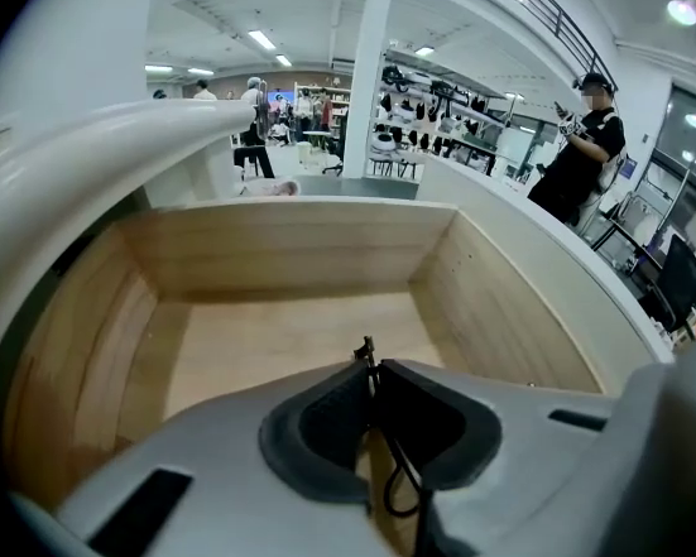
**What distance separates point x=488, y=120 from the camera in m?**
1.66 m

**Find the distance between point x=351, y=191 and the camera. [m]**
1.94 m

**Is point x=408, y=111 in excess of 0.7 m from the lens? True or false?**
True

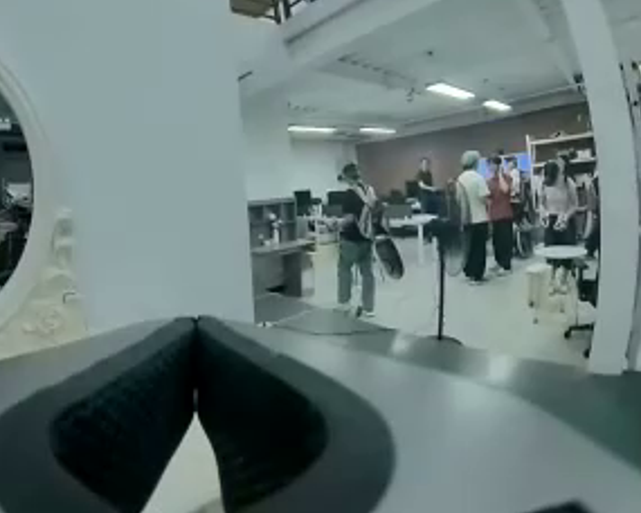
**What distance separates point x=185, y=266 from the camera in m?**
0.87 m

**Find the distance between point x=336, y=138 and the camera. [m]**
5.85 m

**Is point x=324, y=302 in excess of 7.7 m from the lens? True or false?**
False

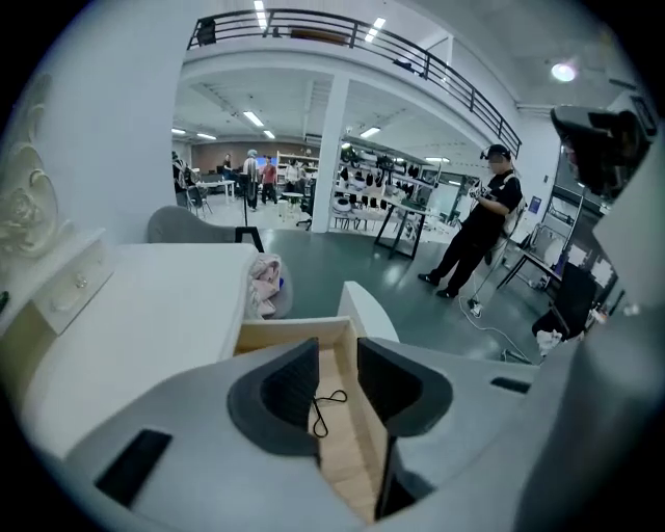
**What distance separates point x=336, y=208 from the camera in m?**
2.54 m

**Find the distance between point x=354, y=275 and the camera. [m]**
1.67 m

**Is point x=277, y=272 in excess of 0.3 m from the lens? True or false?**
True

